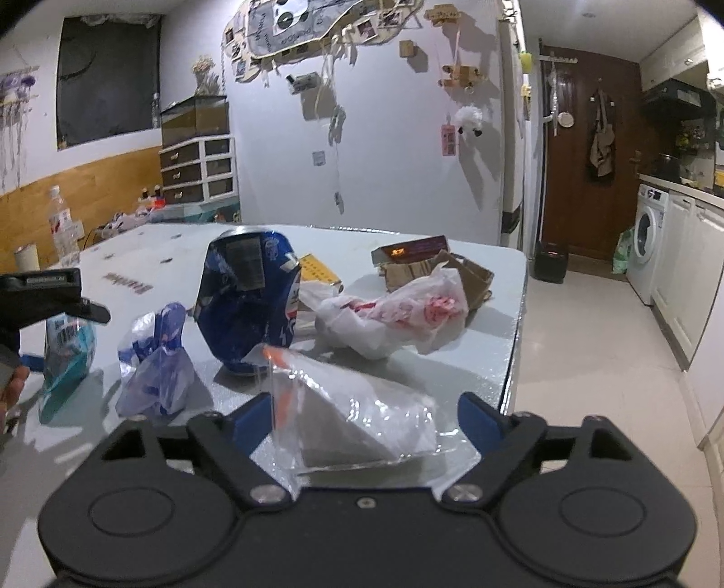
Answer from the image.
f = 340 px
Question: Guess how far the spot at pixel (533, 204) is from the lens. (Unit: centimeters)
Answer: Roughly 245.0 cm from the viewpoint.

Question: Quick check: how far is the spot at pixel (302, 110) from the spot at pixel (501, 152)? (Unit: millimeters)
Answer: roughly 751 mm

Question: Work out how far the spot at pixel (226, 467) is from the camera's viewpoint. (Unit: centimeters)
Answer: Estimated at 6.2 cm.

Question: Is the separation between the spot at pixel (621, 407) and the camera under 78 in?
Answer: yes

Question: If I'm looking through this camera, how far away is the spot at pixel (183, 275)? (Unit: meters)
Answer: 0.484 m, roughly.

